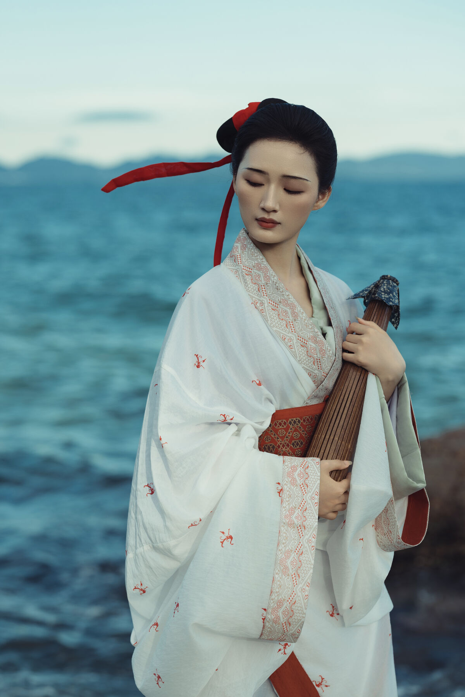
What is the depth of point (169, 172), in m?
2.755
